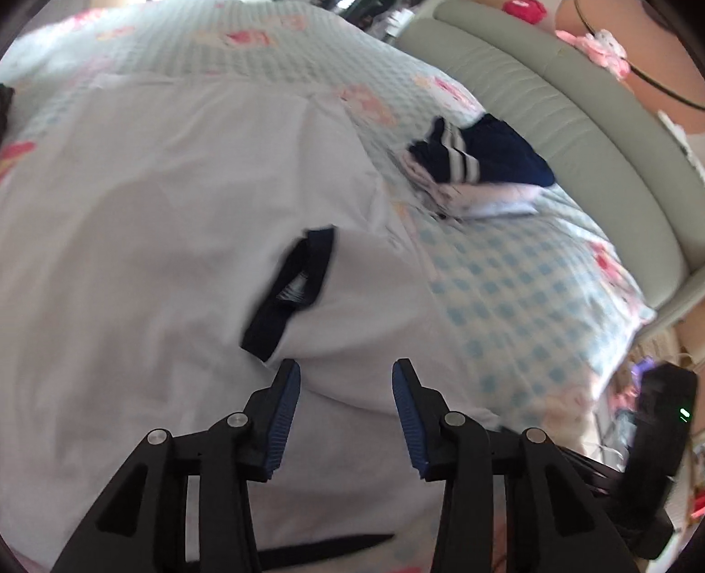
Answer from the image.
**Roughly how far is pixel 178,103 from pixel 377,140 in the actual scene?**
0.269 m.

**How far back from the lens is pixel 377,140?**
0.360 m.

**Guess how far pixel 283,232 is from the lens.**
0.188 m.

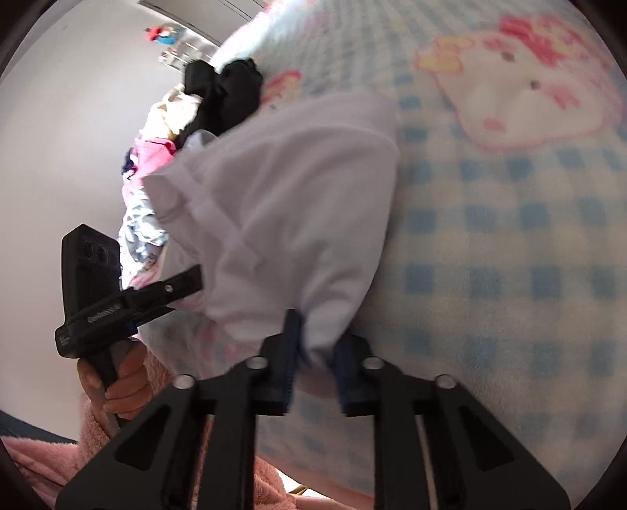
**Roughly how far is pixel 367,431 from pixel 205,393 in the actual scene?**
0.080 m.

**How far back from the lens is pixel 254,408?**
0.065 m.

**Guess how far pixel 367,431 is from the lens.**
0.093 m.

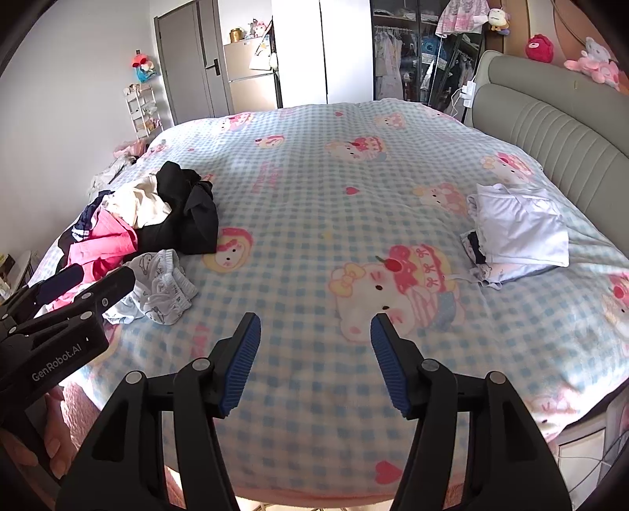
**Roughly how far is pixel 208,192 from pixel 260,206 in the actual scene?**
0.133 m.

**How far back from the lens is pixel 260,206?**
0.574 m.

**Guess how far pixel 226,247 is from the lens.**
0.472 m.

